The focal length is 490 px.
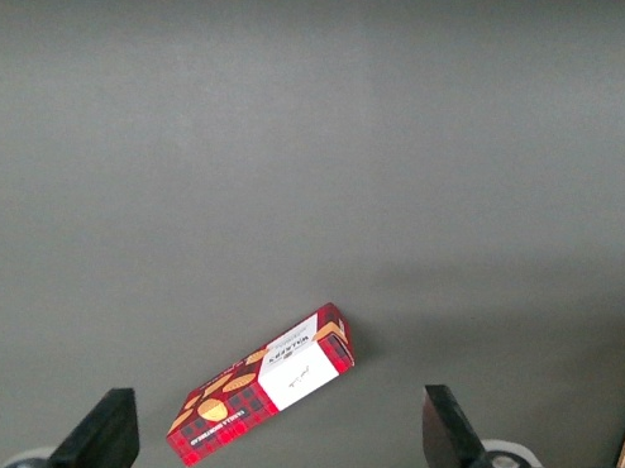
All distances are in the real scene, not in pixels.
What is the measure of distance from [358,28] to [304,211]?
201mm

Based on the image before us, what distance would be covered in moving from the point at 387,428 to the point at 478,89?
1.311 feet

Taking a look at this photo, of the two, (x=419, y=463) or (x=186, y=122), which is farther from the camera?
(x=419, y=463)

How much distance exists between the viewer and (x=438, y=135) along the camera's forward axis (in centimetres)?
52.6

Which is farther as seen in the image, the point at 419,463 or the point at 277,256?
the point at 419,463

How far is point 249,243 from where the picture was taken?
55.0 cm

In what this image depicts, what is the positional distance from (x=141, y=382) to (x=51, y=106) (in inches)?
13.35

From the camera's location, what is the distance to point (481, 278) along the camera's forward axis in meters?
0.552

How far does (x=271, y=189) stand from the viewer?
540 millimetres

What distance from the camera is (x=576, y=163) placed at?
1.732ft

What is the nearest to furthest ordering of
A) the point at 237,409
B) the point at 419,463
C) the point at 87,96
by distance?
the point at 237,409, the point at 87,96, the point at 419,463

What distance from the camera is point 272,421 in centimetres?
60.4

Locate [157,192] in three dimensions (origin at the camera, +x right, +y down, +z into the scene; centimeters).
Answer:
(-17.2, -4.6, 54.4)

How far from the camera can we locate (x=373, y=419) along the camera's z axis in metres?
0.581

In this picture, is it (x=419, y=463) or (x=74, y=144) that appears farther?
(x=419, y=463)

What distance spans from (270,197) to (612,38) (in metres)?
0.398

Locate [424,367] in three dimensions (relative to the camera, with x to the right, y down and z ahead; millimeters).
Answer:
(132, 157, 577)

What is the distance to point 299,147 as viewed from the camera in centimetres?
53.2

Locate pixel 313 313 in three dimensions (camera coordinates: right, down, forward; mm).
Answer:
(1, 90, 558)

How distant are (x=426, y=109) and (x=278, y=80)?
16.1cm

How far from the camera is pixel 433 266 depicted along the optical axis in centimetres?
55.1

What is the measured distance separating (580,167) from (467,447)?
50.8 centimetres

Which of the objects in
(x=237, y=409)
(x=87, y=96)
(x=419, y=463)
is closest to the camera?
(x=237, y=409)
